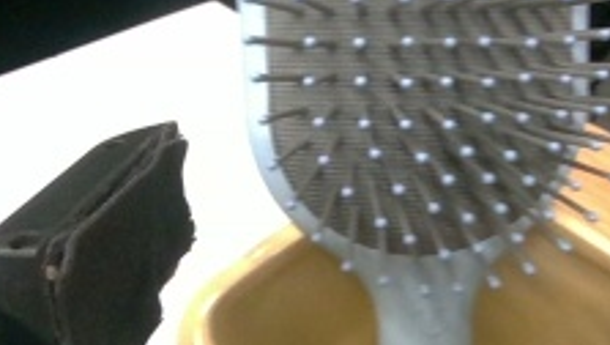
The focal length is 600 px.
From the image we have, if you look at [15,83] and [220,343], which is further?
[15,83]

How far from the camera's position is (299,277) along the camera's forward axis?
5.25 inches

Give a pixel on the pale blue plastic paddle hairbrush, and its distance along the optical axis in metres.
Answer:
(433, 28), 0.090 metres

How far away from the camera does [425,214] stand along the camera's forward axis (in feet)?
0.309

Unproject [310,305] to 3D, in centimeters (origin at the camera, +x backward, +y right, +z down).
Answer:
(-14.2, 0.2, 3.1)

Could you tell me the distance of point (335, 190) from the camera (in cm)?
9.4

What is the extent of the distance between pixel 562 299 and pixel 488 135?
0.195 ft

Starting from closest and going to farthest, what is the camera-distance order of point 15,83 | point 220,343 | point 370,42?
point 370,42
point 220,343
point 15,83

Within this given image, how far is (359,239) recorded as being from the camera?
97mm

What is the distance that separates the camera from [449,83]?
9.0 cm

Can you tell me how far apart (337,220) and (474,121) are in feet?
0.088

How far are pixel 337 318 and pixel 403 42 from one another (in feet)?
0.284

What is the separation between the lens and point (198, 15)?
1.459 ft

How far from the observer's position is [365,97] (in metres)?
0.092

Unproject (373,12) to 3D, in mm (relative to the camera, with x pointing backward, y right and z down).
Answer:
(-90, 11, -25)

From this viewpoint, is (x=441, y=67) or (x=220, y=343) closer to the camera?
(x=441, y=67)

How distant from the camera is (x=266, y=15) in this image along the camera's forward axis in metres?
0.091

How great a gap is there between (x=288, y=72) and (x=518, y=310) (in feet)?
0.294
